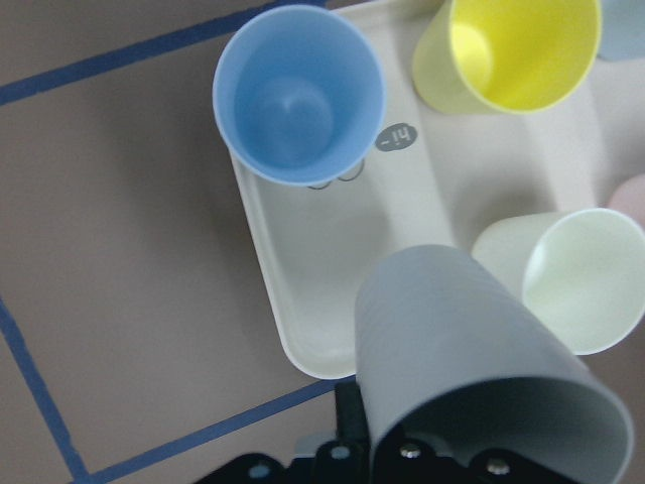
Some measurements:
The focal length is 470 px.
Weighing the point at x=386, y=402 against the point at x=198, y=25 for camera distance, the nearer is the point at x=386, y=402.
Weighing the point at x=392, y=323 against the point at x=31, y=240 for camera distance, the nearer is the point at x=392, y=323.
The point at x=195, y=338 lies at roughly 312 millimetres from the camera.
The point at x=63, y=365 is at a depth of 297 millimetres.
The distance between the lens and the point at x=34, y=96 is 276 millimetres.
